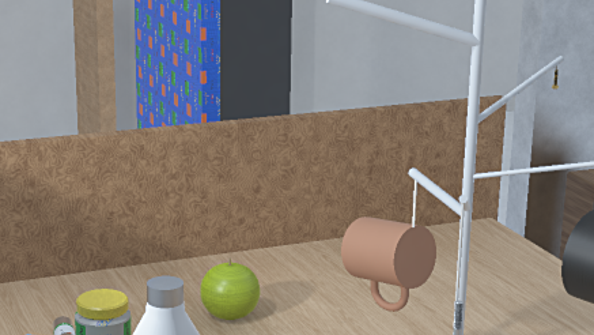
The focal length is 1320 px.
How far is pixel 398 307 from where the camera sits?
1.549m

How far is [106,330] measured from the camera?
1463 millimetres

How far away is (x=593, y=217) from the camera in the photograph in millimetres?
1323

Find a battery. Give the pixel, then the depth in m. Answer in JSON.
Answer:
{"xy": [64, 332], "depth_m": 1.649}

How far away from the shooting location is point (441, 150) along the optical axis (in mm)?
2088

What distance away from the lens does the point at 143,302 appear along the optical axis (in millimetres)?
1805

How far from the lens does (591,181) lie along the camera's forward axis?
8.791 ft
